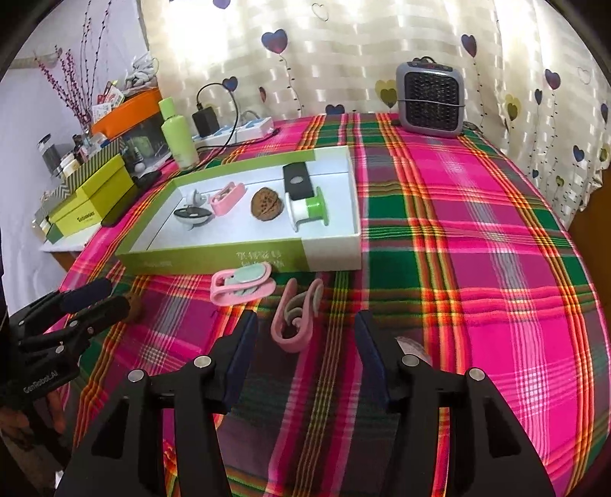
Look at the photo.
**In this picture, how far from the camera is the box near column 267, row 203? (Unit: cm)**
Approximately 21.3 centimeters.

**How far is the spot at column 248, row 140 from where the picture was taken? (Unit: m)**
The spot at column 248, row 140 sits about 0.434 meters away.

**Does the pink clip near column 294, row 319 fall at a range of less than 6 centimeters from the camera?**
nope

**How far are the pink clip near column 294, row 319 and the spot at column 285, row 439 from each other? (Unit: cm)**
I'd say 7.2 centimeters.

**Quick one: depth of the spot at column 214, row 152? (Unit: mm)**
Roughly 429 millimeters.

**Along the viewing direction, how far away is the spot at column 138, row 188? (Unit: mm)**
374 millimeters or so.

